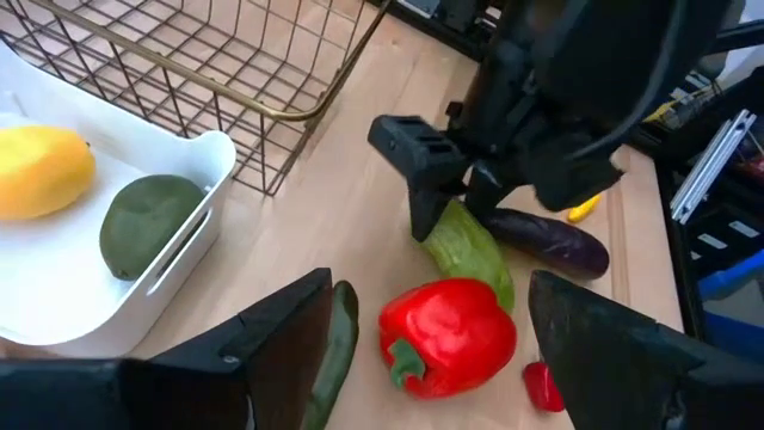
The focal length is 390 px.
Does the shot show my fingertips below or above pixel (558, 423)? The fingertips appear above pixel (558, 423) in the shot.
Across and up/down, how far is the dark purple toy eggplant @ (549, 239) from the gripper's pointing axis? The sideways and vertical offset from the gripper's axis to the dark purple toy eggplant @ (549, 239) is 13.8 cm to the right and 8.1 cm down.
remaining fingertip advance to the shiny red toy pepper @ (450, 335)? The shiny red toy pepper @ (450, 335) is 9.8 cm ahead.
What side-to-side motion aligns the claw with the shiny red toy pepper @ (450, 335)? Something like 2.9 cm to the right.
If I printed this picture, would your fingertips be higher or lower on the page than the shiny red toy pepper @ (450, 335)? The fingertips are higher in the picture.
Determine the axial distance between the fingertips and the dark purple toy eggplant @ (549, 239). Around 22.5 cm forward.
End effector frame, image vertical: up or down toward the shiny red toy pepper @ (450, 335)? That's a move down.
